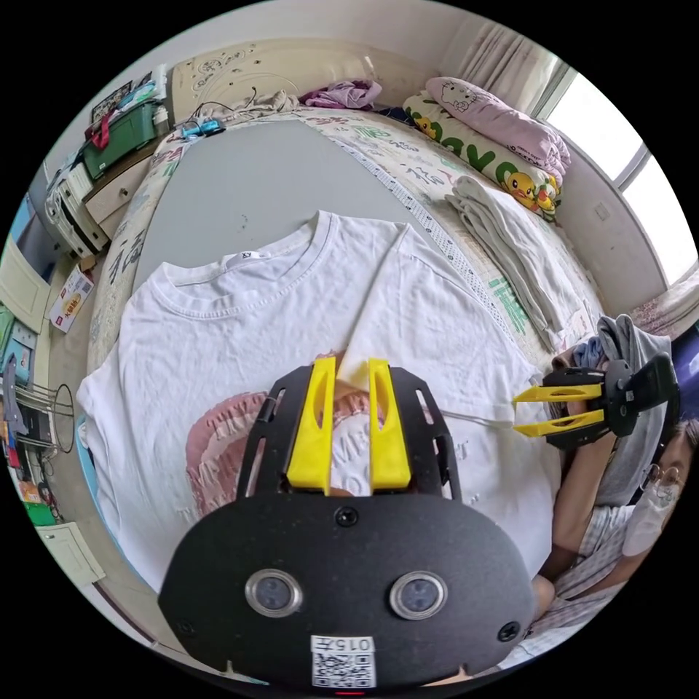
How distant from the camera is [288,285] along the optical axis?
0.190 m

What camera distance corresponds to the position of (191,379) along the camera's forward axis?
14.7 cm

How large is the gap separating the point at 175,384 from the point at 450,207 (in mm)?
512

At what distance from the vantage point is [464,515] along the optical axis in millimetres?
43

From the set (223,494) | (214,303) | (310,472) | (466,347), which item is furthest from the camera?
(466,347)

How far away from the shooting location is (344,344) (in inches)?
7.13

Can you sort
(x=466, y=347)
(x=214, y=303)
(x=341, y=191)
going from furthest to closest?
(x=341, y=191), (x=466, y=347), (x=214, y=303)

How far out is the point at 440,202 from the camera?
1.040ft

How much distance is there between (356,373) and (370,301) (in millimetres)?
75

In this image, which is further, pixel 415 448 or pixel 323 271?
pixel 323 271

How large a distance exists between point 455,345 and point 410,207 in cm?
25.5

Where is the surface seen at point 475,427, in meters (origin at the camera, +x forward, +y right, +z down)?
(0.173, 0.123, 0.070)

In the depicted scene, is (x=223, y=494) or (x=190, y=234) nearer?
(x=223, y=494)

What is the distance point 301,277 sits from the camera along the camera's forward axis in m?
0.195

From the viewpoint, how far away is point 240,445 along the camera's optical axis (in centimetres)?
14.0

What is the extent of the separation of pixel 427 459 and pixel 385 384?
43 millimetres

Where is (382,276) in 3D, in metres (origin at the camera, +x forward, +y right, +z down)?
(0.210, 0.034, -0.086)

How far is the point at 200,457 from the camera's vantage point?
12.9 cm

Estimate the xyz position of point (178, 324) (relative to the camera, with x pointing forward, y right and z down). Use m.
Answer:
(0.159, -0.173, -0.032)

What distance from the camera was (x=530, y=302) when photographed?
0.263 metres

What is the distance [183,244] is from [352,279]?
233mm

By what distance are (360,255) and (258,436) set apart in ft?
0.696

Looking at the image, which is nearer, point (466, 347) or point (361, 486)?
point (361, 486)
